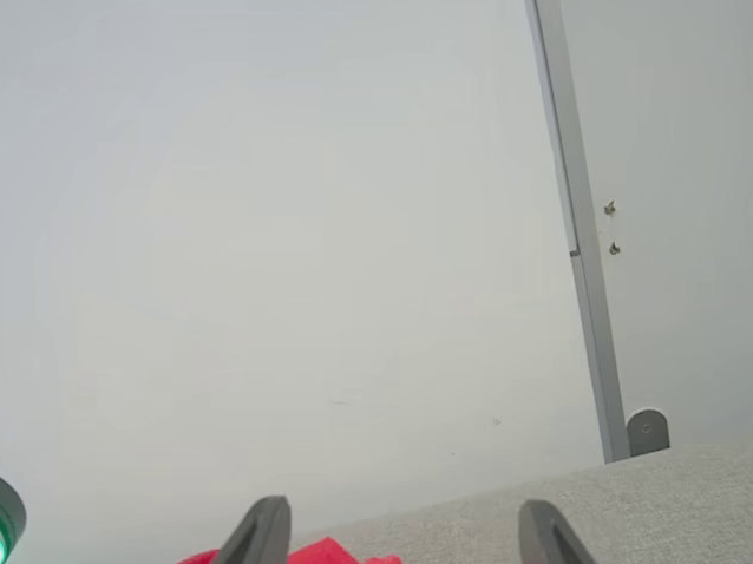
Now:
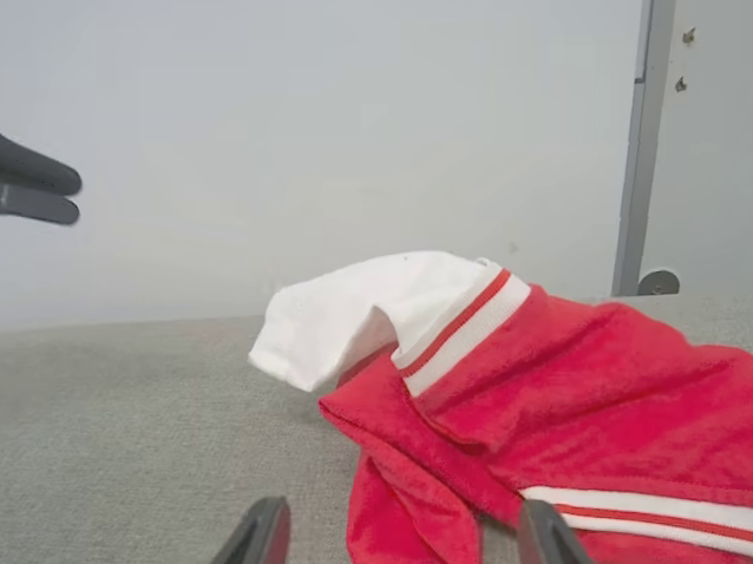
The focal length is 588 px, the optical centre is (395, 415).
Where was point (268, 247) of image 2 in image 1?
[252, 469]
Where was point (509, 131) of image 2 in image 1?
[464, 321]
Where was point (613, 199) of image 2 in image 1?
[580, 361]
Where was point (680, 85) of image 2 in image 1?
[613, 249]
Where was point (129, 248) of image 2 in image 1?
[114, 495]
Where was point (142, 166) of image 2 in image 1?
[119, 417]
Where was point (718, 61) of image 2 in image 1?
[641, 221]
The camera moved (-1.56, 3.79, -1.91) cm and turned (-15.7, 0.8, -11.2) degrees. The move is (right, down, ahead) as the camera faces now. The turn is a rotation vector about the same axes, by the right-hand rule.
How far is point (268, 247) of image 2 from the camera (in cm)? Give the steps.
Match in image 1: (252, 469)
Lens distortion: small
Corrected for the turn = (252, 469) rotated by (15.7, -0.8, 11.2) degrees = (249, 277)
Disparity in y = 277 - 247 = 30 px
Pixels from centre = 277 - 415 = -138 px
Depth = (focal length * move down - pixels from centre * move ahead) / disparity = (588 * 3.79 - (-138) * (-1.91)) / 30 = (2228.52 - 263.58) / 30 = 1964.94 / 30 = 65.5 cm
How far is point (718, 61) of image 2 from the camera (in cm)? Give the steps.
Match in image 1: (641, 221)
Lens distortion: too large to triangulate
Depth by eye ≈ 55.0 cm
